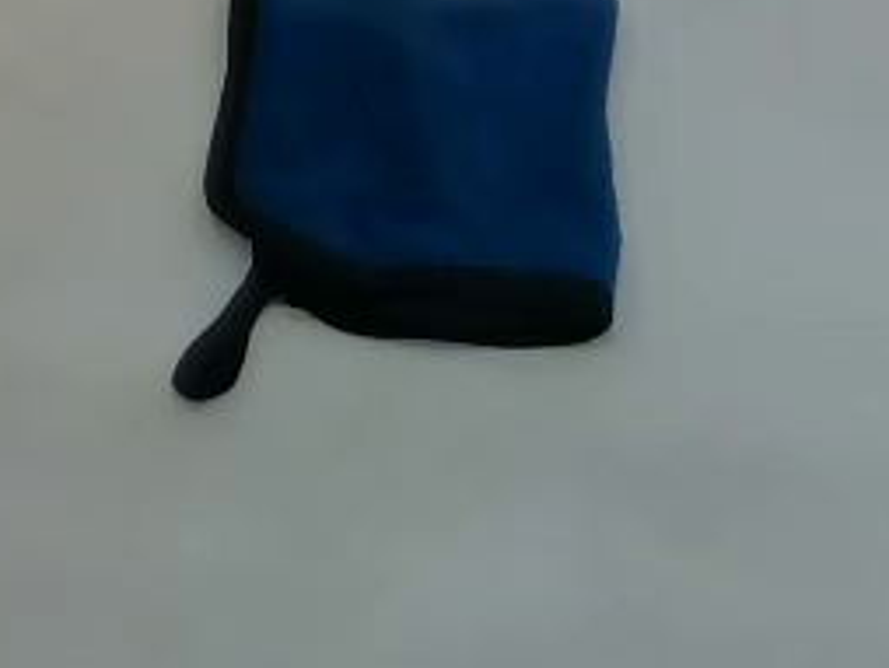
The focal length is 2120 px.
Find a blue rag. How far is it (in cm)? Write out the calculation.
Position in the image: (428, 152)
Opposite edges: (203, 181), (612, 193)
Span in pixels = √((612 − 203)² + (193 − 181)²) = 409 px
Actual span ≈ 11.2 cm
Distance = focal length × actual span / span in pixels = 2120 × 11.2 / 409 = 58.1 cm
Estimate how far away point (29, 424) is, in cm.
55.3
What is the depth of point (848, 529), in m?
0.538
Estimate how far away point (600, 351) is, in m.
0.564
